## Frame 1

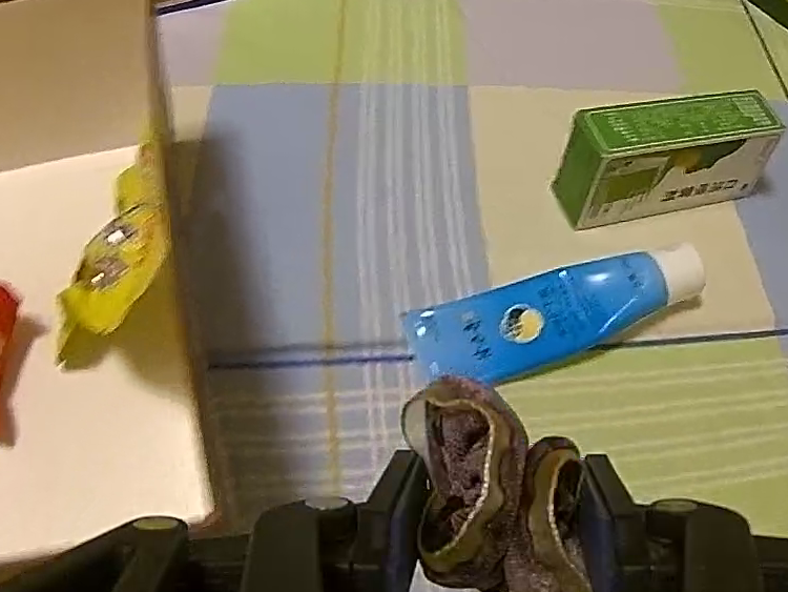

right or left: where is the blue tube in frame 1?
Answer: right
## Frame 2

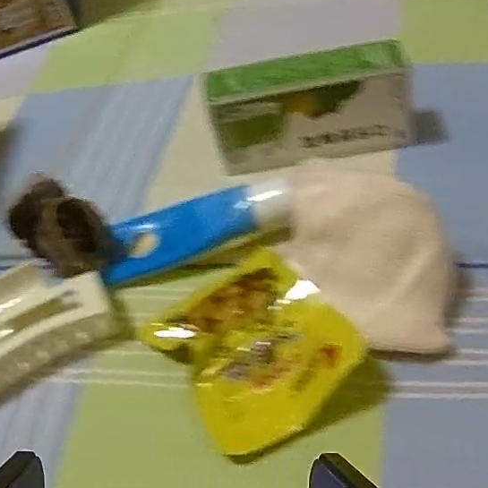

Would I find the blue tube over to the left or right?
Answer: left
